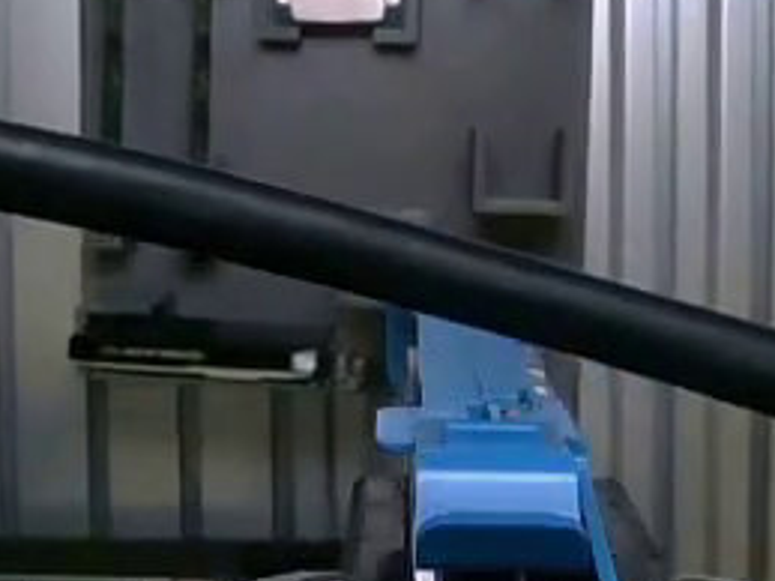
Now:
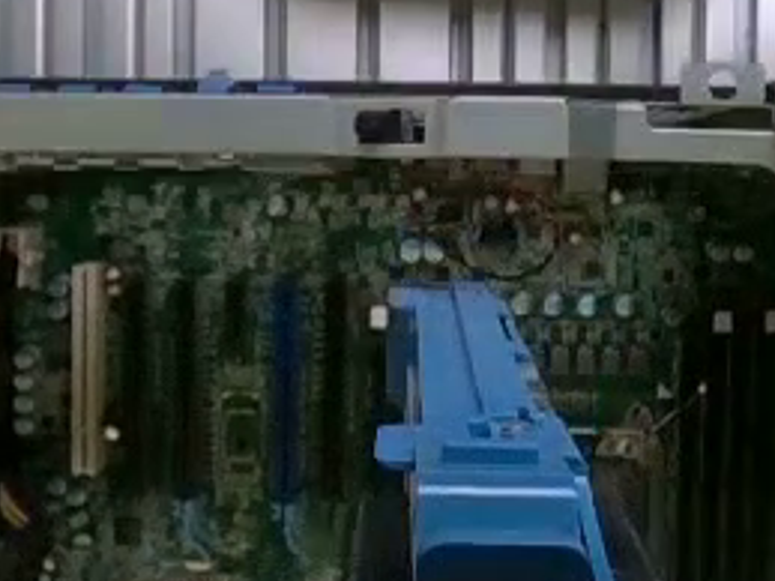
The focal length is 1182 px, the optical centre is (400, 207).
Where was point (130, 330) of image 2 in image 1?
out of view
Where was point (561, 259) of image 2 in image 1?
out of view
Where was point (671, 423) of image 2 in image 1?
out of view
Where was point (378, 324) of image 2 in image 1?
out of view
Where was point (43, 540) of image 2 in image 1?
out of view
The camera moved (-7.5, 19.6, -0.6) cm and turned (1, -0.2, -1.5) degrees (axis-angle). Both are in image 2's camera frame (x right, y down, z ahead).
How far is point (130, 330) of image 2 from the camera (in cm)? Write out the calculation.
Same point in image 1: out of view, so can't triangulate
Depth ≈ 48.7 cm
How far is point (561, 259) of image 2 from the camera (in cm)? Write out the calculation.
Same point in image 1: out of view, so can't triangulate
Depth ≈ 48.4 cm
